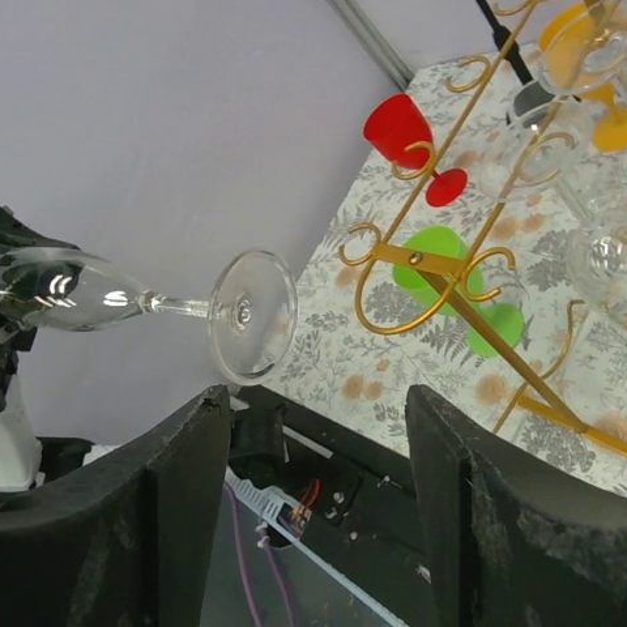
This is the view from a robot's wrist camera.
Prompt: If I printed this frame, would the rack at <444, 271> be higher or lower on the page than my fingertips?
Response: In the frame, the rack at <444, 271> appears higher than the fingertips.

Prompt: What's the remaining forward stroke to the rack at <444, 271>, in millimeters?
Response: Still 155 millimeters.

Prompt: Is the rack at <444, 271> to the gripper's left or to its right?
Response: From what I can see, right.

